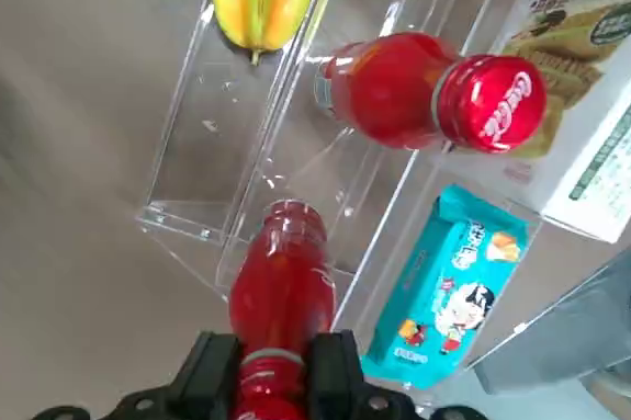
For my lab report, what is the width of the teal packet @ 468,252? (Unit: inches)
2.0 in

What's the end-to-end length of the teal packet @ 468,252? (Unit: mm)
113 mm

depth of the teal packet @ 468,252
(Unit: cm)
22.1 cm

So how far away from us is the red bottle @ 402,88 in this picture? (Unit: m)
0.163 m

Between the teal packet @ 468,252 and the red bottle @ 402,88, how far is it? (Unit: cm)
10.1 cm

